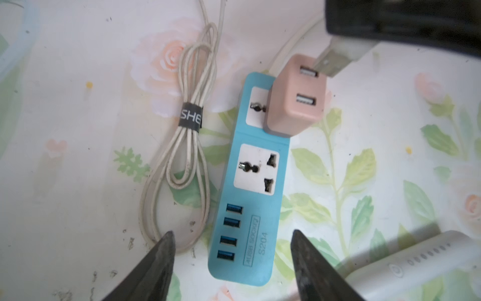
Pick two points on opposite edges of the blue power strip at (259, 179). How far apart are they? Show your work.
Real span: about 4.9 cm
Edge pixels: (225, 174), (283, 183)
Span in pixels = sqrt((283 - 225)^2 + (183 - 174)^2) = 59 px
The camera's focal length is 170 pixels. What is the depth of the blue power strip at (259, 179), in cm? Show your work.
Distance from the camera = focal length * real span / span in pixels = 170 * 4.9 / 59 = 14.1 cm
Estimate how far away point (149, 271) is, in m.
0.07
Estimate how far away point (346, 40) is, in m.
0.07
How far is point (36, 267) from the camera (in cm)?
13.4
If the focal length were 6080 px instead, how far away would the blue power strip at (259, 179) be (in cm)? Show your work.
Distance from the camera = focal length * real span / span in pixels = 6080 * 4.9 / 59 = 504.9 cm
